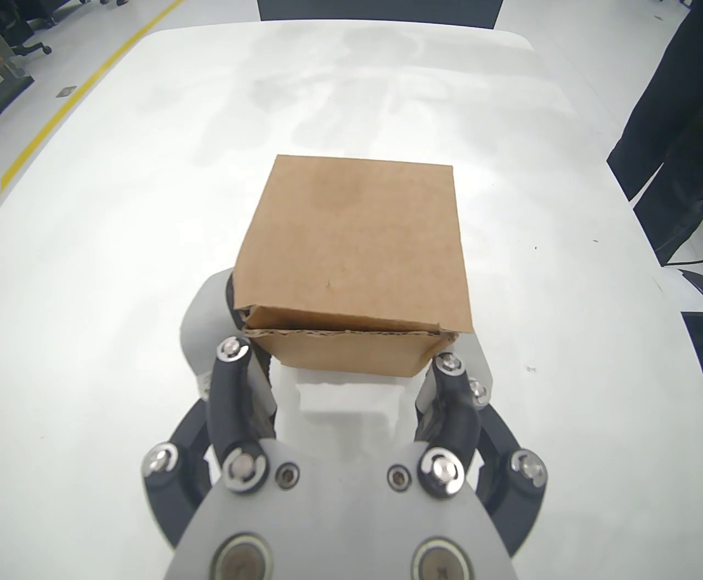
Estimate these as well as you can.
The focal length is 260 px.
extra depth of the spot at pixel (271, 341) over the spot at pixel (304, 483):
4 centimeters.
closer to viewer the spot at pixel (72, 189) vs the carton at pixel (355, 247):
The carton at pixel (355, 247).
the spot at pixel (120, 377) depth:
16 centimeters.
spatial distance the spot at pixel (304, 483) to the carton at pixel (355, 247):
7 centimeters.
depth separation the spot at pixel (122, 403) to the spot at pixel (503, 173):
8 centimeters.
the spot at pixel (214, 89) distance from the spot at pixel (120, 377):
32 centimeters.
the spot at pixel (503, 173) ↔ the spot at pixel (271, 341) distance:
25 centimeters.
